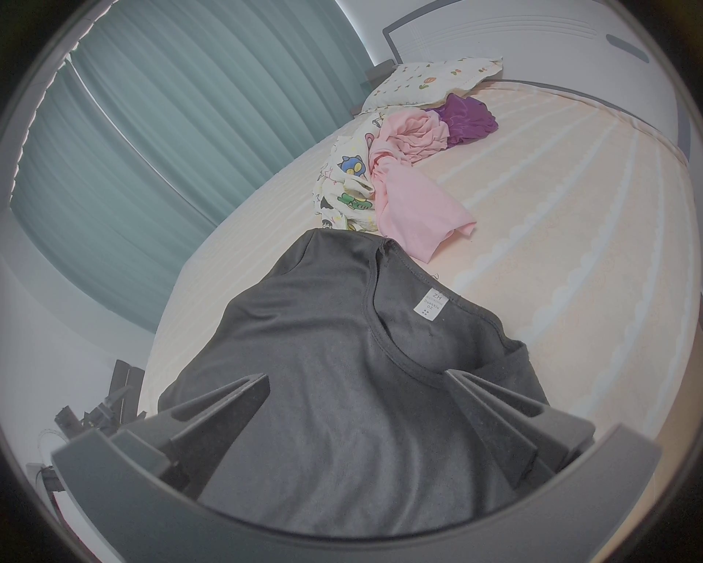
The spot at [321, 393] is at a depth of 6.5 inches.
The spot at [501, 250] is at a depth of 6.3 inches.
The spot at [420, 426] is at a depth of 4.5 inches.
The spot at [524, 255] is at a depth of 5.7 inches.
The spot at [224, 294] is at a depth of 16.0 inches.
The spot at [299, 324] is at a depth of 8.7 inches.
